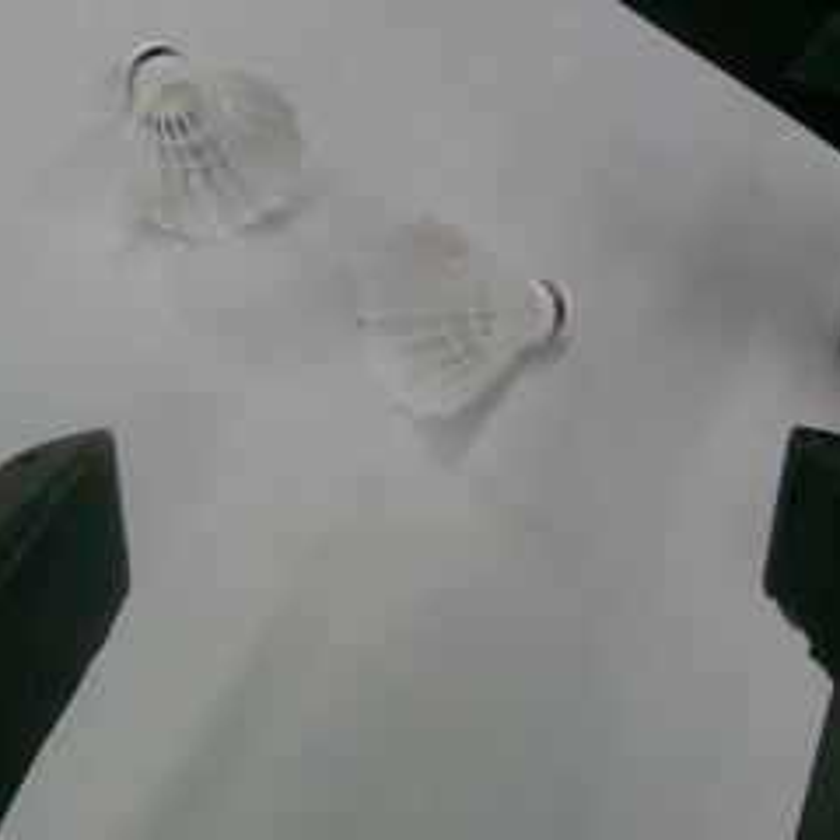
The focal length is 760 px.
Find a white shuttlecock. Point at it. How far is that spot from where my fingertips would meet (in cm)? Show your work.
Where the fingertips would meet: at (436, 470), depth ≈ 11.4 cm
White shuttlecock: at (215, 141), depth ≈ 28.9 cm
Ahead = object depth - fingertip depth = 28.9 - 11.4 = 17.5 cm
Right of the fingertips ≈ -6.9 cm
Down from the fingertips ≈ -11.4 cm
Distance = sqrt(ahead^2 + right^2 + down^2) = sqrt(17.5^2 + (-6.9)^2 + (-11.4)^2) = 22.0 cm
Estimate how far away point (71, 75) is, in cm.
29.5
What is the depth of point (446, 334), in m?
0.29
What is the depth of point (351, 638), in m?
0.23
